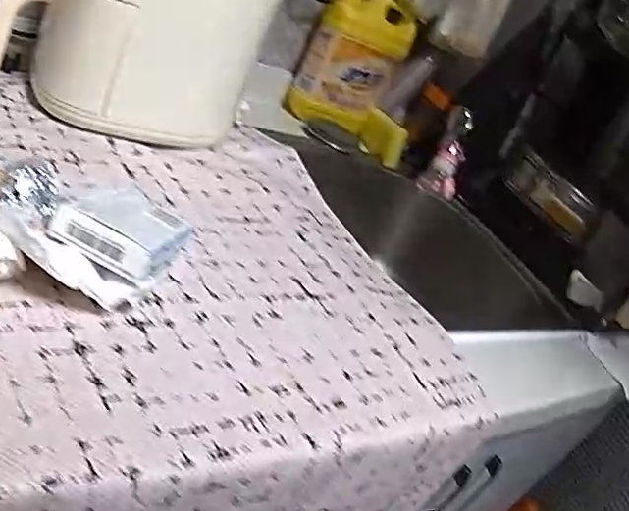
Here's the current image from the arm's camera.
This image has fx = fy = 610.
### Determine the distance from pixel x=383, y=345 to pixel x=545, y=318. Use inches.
It comes to 13.4 inches.

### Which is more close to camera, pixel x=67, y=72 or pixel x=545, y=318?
Pixel x=67, y=72 is the nearer one.

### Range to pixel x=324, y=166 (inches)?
Roughly 31.4 inches from the viewpoint.

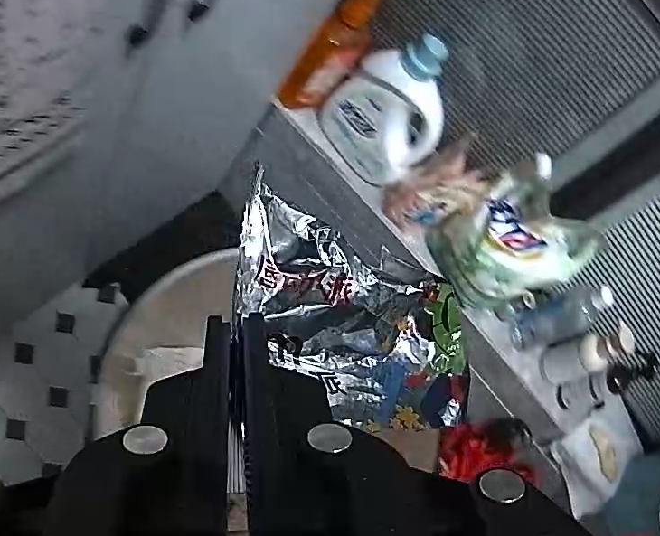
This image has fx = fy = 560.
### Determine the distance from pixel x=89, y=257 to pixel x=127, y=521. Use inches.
It comes to 32.3 inches.

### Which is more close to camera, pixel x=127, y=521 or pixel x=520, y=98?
Pixel x=127, y=521 is the nearer one.

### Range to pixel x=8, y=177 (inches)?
Roughly 13.9 inches from the viewpoint.

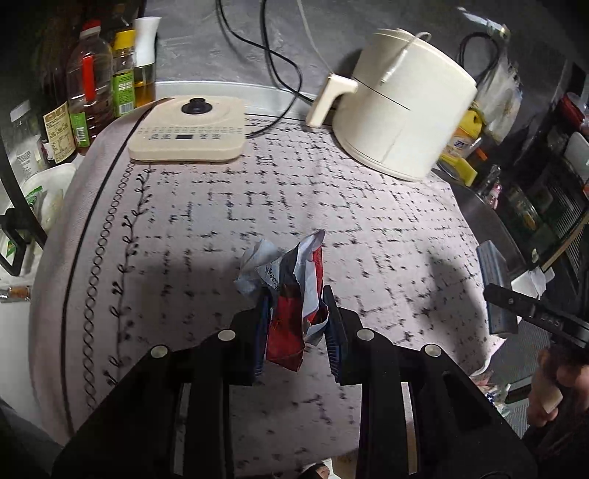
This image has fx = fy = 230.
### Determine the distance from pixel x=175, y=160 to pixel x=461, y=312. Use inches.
It comes to 17.1 inches.

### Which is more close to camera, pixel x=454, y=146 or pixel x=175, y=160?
Pixel x=175, y=160 is the nearer one.

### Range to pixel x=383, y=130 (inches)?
Roughly 12.5 inches from the viewpoint.

